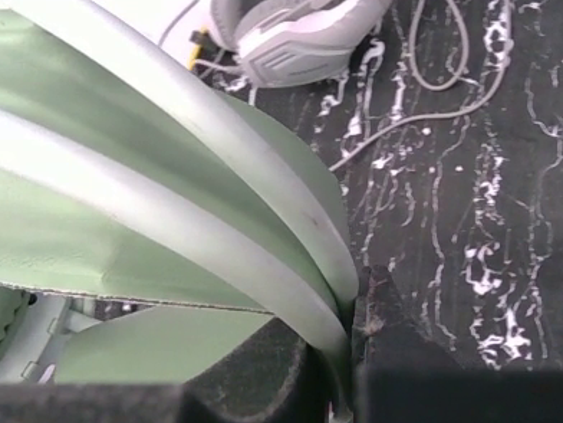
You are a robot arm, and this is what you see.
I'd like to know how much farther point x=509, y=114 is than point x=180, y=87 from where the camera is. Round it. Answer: 40 cm.
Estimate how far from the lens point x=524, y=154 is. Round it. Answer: 49 cm.
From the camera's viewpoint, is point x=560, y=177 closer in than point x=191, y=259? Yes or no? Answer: No.
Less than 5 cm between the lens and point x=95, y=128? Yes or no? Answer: No.
